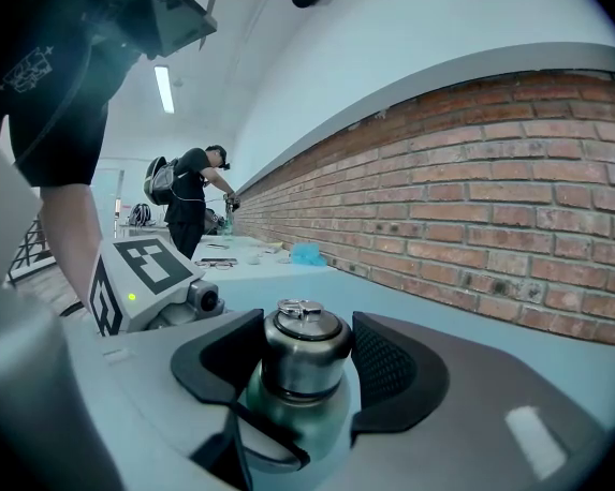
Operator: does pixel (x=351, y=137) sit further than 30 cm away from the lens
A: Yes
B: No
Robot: A
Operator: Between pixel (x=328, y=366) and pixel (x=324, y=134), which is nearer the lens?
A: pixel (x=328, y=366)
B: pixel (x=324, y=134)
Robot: A
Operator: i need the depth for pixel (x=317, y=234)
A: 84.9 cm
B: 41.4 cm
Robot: A
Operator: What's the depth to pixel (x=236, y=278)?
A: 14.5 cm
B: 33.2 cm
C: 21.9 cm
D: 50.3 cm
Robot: D
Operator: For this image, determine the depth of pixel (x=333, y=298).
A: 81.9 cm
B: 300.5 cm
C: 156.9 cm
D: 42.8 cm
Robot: D
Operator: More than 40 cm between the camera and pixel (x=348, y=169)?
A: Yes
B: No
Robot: A
